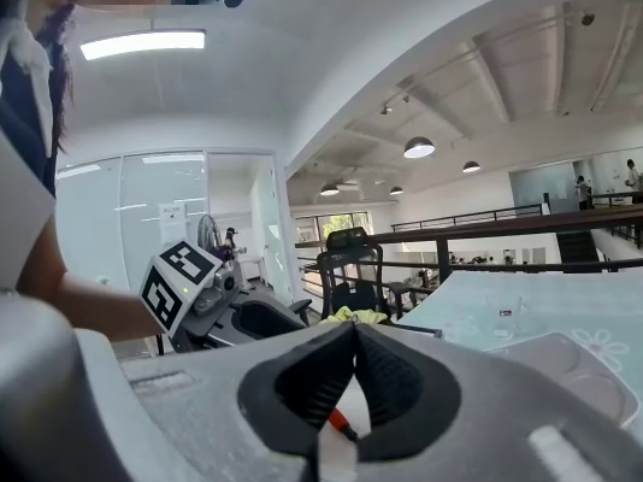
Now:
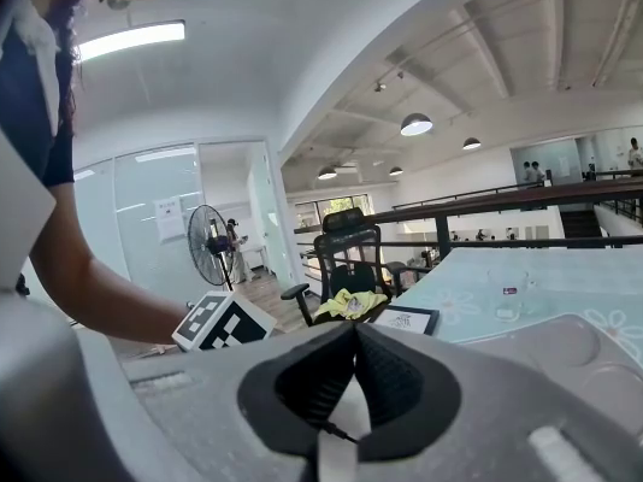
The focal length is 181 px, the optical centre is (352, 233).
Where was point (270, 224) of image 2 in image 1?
[270, 236]
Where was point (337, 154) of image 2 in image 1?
[340, 172]
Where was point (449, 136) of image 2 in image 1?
[450, 159]
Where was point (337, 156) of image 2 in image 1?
[340, 173]
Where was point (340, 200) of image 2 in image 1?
[339, 216]
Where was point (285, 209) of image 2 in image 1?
[288, 222]
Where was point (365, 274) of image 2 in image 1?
[366, 292]
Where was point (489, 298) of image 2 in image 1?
[487, 319]
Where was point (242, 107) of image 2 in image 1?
[253, 120]
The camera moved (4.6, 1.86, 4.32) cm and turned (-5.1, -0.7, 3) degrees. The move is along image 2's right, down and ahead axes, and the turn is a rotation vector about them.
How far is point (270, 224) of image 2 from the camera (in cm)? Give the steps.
Match in image 1: (270, 236)
Lens distortion: small
With the camera's turn undone = (270, 236) rotated by (5.1, 0.7, -3) degrees = (272, 224)
Parallax in x = 272 − 270 = 2 px, too small to triangulate
Depth by eye ≈ 280.7 cm
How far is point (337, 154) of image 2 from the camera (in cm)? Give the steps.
Match in image 1: (340, 172)
Lens distortion: small
With the camera's turn undone = (340, 172) rotated by (5.1, 0.7, -3) degrees = (338, 154)
Parallax in x = 338 − 337 = 1 px, too small to triangulate
Depth by eye ≈ 566.2 cm
